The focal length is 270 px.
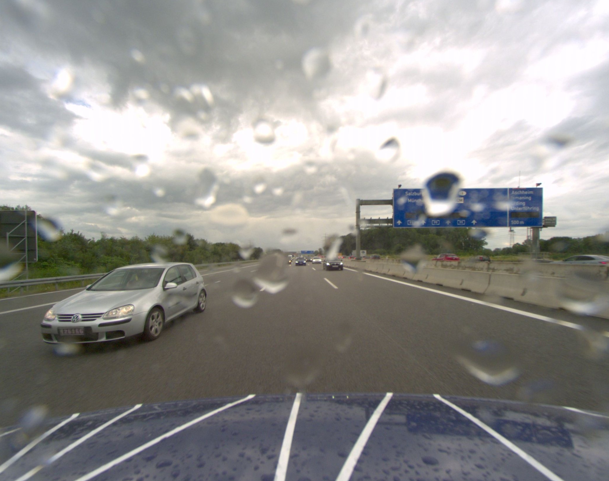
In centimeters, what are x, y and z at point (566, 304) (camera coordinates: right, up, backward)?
(640, -159, -657)

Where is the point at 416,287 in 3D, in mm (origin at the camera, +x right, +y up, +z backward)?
(5373, -2300, -12890)

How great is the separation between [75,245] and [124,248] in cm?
580

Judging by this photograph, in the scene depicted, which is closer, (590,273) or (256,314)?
(256,314)

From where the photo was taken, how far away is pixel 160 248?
54294 mm

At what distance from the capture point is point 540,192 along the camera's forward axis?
39796 mm

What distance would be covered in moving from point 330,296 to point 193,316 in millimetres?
5354

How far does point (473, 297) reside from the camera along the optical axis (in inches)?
383

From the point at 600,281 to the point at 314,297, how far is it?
10.4 m

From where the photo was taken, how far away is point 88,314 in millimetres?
4453

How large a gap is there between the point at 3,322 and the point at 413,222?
4038 cm

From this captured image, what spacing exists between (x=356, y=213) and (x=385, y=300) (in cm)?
3296

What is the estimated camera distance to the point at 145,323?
186 inches

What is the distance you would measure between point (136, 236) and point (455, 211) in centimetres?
5288

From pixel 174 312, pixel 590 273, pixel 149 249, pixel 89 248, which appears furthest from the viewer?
pixel 149 249

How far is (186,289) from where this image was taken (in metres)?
6.56

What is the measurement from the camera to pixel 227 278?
21.5 m

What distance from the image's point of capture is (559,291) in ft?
22.6

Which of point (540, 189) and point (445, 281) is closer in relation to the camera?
point (445, 281)

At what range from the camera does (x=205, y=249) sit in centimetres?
7912

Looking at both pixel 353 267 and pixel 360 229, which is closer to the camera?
pixel 353 267

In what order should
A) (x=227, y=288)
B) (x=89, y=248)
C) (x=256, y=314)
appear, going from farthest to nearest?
1. (x=89, y=248)
2. (x=227, y=288)
3. (x=256, y=314)

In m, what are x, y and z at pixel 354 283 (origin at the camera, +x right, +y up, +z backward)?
(2.77, -2.50, -15.03)
